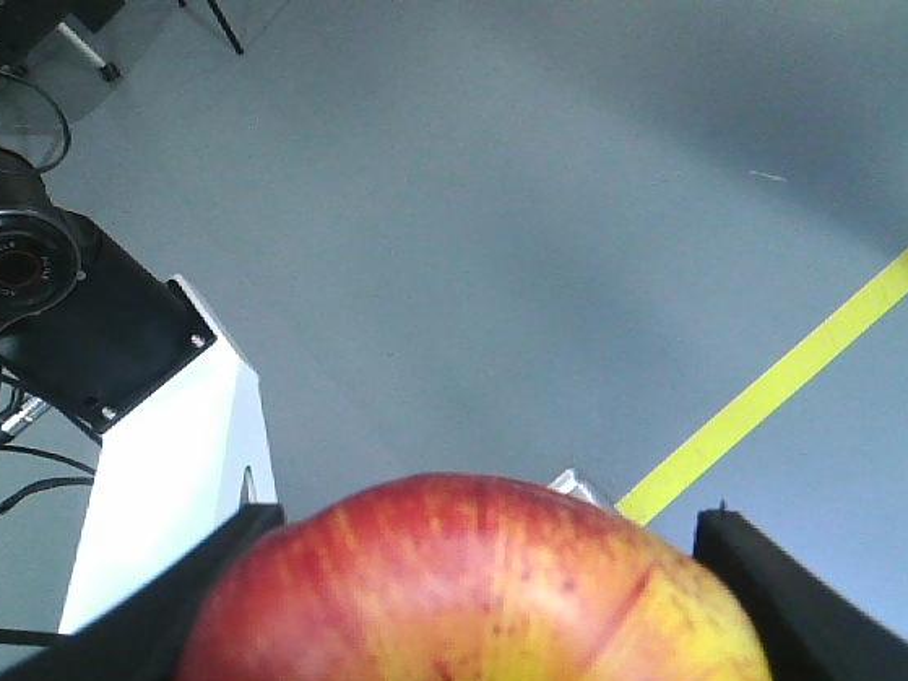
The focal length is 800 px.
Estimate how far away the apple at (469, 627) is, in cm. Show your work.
Real size ~ 6.1 cm
Edges: (194, 627), (751, 627)
Size in the image = 751 - 194 = 557 px
Depth = focal length * real size / size in the image = 800 * 6.1 / 557 = 8.8 cm
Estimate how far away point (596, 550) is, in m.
0.090
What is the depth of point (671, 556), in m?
0.096
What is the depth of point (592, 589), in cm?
8.6
